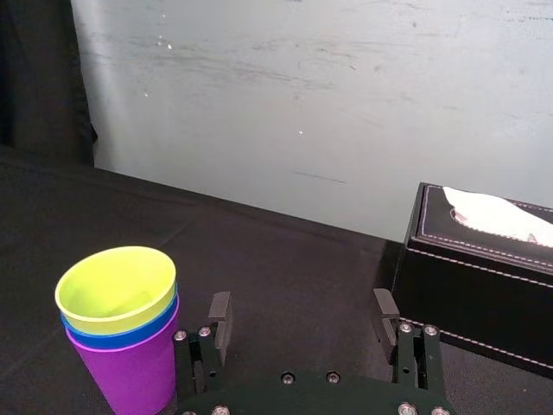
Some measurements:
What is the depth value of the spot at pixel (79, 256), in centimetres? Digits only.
37.6

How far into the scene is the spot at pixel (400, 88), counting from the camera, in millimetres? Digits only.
589

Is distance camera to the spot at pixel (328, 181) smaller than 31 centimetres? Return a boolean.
false

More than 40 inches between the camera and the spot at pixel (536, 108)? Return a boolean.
false

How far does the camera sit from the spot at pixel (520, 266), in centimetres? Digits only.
24.2

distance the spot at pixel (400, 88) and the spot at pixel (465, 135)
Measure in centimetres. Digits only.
13.7

